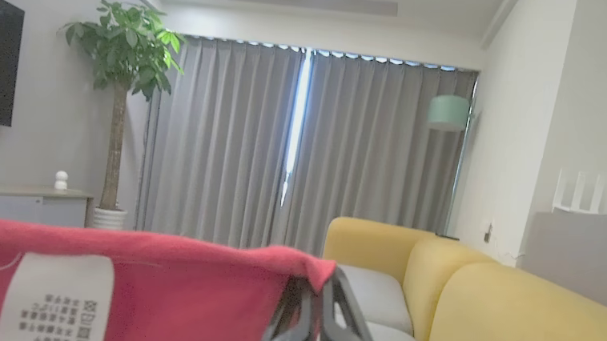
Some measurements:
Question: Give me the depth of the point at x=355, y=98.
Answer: 3.68 m

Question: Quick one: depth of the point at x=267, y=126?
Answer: 3.82 m

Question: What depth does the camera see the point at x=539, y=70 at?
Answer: 1.84 m

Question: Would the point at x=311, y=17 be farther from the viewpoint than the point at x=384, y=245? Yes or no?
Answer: yes

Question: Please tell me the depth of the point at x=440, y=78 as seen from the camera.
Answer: 3.56 m

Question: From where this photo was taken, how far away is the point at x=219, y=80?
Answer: 3.97 m

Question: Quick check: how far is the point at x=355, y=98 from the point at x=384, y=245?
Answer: 1.56 m

